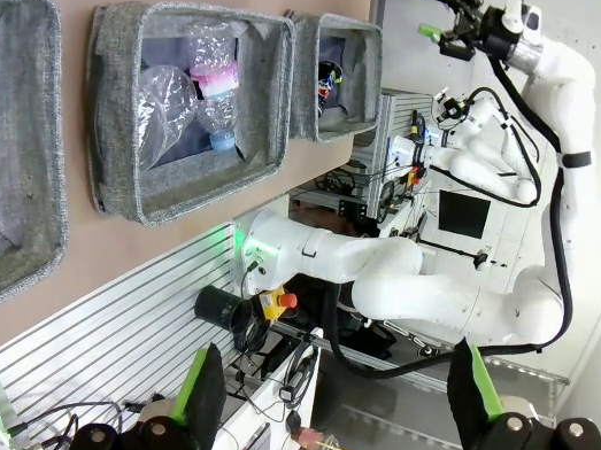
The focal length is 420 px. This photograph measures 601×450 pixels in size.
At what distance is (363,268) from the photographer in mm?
877

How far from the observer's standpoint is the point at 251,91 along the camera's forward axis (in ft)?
1.917

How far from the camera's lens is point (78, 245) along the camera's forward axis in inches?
16.23

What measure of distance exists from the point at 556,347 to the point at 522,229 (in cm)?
127.2

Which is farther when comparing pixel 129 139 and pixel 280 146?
pixel 280 146

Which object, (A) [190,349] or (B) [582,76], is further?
(A) [190,349]

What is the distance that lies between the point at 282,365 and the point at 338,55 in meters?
0.848

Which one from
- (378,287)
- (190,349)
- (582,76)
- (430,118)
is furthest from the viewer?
(430,118)

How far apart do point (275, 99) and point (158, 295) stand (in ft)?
1.435

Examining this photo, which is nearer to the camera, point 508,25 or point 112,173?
point 112,173

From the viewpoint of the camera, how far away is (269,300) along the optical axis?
106.9 cm

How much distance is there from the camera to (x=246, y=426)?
98.7 centimetres

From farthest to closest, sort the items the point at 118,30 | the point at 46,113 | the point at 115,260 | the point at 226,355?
the point at 226,355
the point at 115,260
the point at 118,30
the point at 46,113

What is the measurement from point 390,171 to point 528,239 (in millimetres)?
2039

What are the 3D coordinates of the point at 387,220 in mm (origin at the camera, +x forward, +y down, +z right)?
(2185, -23, 464)

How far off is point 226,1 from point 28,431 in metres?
0.707

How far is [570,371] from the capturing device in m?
3.340

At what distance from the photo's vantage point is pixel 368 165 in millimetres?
1988

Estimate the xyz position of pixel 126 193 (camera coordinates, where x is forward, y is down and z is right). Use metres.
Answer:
(0.378, -0.032, -0.167)

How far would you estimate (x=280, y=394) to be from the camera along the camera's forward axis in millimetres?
1161

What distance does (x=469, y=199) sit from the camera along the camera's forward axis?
269.5 centimetres

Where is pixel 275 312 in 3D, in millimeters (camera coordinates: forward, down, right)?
(1083, 232, -67)

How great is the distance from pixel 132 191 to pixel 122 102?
0.275 ft
